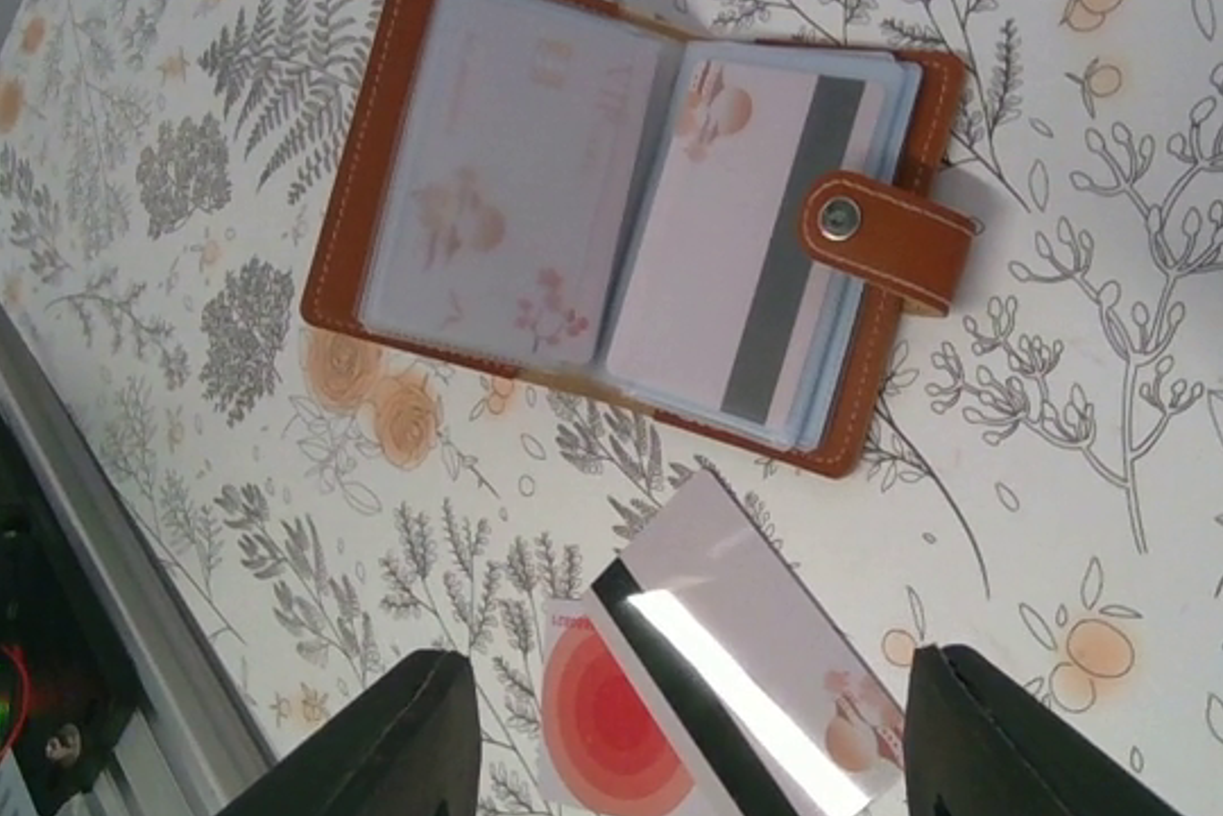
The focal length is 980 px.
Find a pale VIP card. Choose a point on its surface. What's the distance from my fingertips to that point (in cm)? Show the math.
Where the fingertips would meet: at (703, 701), depth ≈ 9.5 cm
Pale VIP card: at (490, 279), depth ≈ 25.1 cm
Forward = object depth − fingertip depth = 25.1 − 9.5 = 15.6 cm
Right of the fingertips ≈ -5.2 cm
Down from the fingertips ≈ -5.3 cm
Distance = √(forward² + right² + down²) = √(15.6² + (-5.2)² + (-5.3)²) = 17.3 cm
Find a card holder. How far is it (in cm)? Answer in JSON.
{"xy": [882, 234], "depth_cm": 21.3}
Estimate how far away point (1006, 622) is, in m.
0.207
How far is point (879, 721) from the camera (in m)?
0.219
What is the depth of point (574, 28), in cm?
25.5
